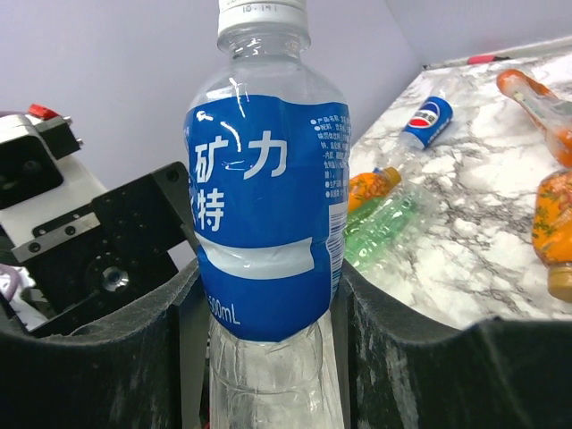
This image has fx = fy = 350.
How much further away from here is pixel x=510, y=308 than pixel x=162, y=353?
27 cm.

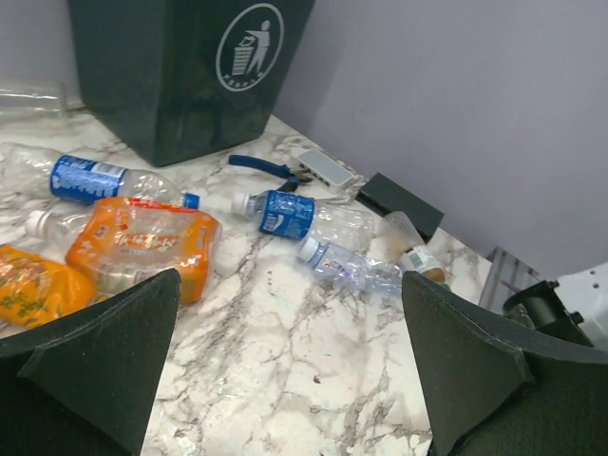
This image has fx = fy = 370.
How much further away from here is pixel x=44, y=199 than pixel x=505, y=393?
39 cm.

